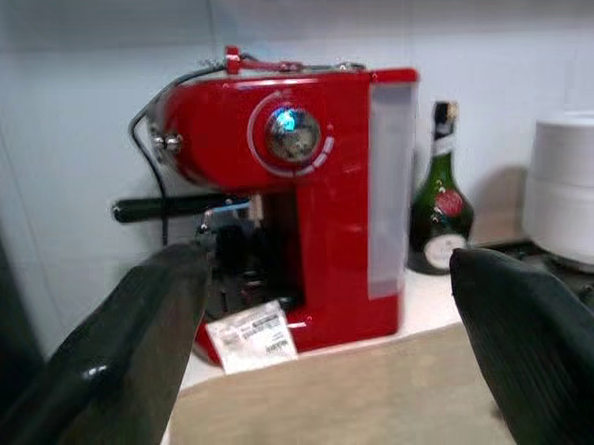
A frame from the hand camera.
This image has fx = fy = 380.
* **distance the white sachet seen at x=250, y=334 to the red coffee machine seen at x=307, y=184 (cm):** 15.8
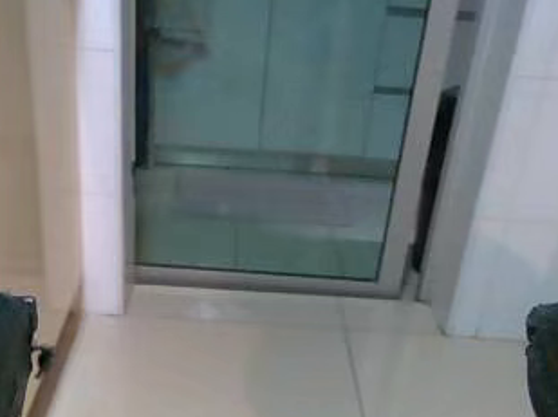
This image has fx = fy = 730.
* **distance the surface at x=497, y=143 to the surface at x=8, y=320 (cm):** 128.3
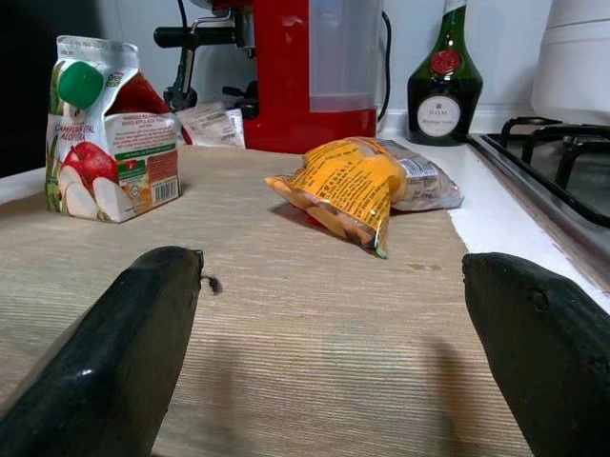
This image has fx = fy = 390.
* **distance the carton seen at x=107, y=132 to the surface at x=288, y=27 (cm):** 27.7
